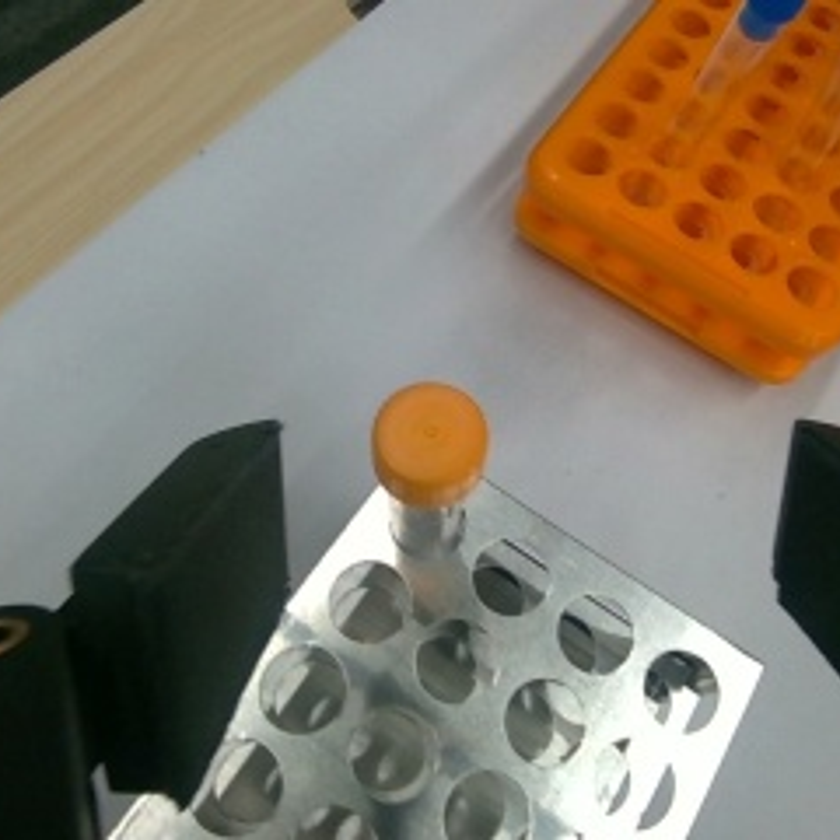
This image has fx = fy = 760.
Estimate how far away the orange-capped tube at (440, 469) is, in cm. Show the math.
Real span ≈ 1.8 cm
Edges: (379, 469), (481, 469)
Span in the image = 481 - 379 = 102 px
Depth = focal length * real span / span in the image = 760 * 1.8 / 102 = 13.4 cm
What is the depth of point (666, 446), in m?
0.282
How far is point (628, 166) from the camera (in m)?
0.269
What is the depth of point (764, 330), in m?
0.258
